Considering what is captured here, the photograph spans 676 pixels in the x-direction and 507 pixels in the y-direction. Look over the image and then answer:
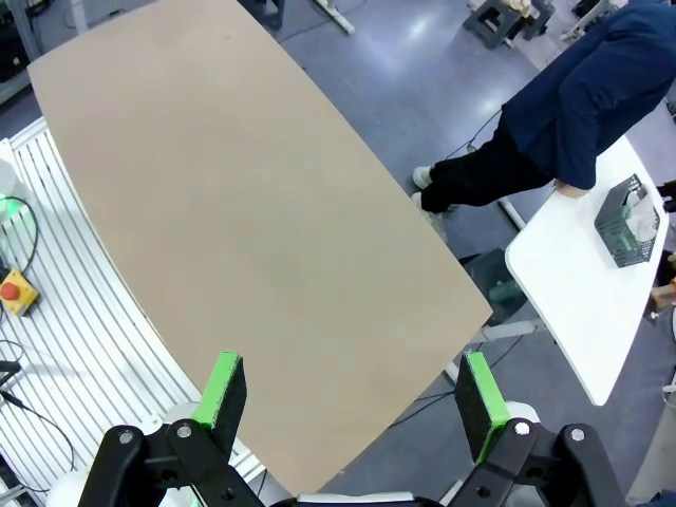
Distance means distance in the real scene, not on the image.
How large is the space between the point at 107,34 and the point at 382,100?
1640 millimetres

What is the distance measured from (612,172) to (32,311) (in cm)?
193.2

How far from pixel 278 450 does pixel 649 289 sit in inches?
56.29

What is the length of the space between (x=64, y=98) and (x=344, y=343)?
838 millimetres

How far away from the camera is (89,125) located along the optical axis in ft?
2.192

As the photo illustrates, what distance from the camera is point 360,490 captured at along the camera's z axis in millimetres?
1475

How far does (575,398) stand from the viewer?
77.80 inches

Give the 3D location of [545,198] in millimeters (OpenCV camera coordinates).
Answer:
(1400, -431, 2325)

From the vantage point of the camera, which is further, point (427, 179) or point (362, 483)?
point (427, 179)

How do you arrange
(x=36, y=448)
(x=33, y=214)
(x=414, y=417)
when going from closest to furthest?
(x=36, y=448), (x=33, y=214), (x=414, y=417)

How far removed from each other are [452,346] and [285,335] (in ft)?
1.188

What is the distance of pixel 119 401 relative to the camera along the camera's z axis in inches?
26.66

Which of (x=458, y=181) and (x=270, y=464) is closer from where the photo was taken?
(x=270, y=464)

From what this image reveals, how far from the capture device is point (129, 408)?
0.681 metres

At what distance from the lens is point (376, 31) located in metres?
2.270

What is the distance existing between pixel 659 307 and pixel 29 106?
470.1cm

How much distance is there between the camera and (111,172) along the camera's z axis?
2.174 ft

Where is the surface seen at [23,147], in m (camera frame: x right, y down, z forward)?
(-0.833, -0.300, 0.724)

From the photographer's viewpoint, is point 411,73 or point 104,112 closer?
point 104,112

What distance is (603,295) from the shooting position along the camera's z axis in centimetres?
102.1

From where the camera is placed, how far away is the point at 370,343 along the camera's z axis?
2.420 ft

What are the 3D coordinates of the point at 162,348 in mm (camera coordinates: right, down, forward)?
(-379, 185, 742)

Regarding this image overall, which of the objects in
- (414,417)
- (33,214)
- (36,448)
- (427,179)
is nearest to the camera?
(36,448)
